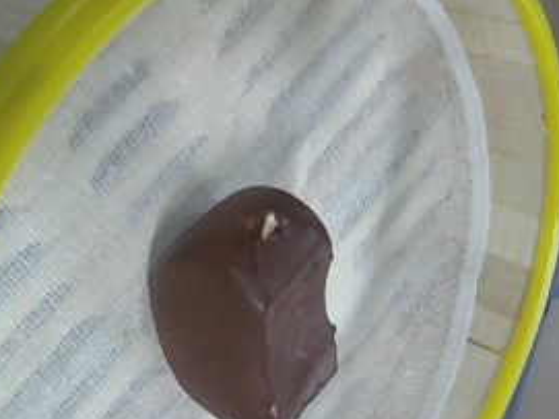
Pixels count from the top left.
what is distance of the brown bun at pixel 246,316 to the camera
24.4 cm from the camera.
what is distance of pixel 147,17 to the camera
22.4 cm from the camera.
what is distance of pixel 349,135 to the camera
29.2 cm from the camera.
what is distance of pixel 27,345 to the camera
23.3 cm from the camera.
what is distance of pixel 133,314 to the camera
25.6 cm from the camera.
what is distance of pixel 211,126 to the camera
25.3 cm from the camera.
